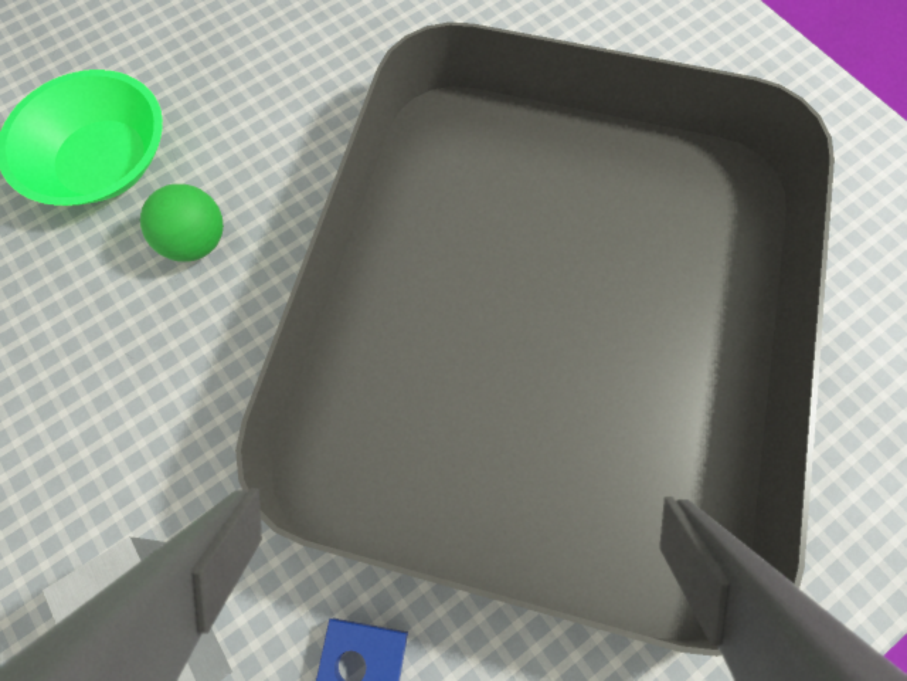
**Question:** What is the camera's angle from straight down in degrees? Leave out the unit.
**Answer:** 21

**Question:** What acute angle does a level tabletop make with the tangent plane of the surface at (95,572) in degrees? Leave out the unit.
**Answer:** 0

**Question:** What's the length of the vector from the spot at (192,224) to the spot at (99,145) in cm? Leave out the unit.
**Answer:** 11.4

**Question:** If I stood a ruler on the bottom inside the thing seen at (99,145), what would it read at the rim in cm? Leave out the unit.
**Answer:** 2.1

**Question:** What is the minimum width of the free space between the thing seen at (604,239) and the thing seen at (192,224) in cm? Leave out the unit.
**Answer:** 6.4

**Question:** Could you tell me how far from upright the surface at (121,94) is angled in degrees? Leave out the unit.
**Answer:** 35

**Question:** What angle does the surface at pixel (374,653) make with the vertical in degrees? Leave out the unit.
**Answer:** 90

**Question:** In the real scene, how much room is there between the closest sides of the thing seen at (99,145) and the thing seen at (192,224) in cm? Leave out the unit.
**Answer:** 1.8

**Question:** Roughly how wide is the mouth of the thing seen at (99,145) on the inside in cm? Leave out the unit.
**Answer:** 8.5

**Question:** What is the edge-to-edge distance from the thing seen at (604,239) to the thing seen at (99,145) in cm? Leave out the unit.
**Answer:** 11.6

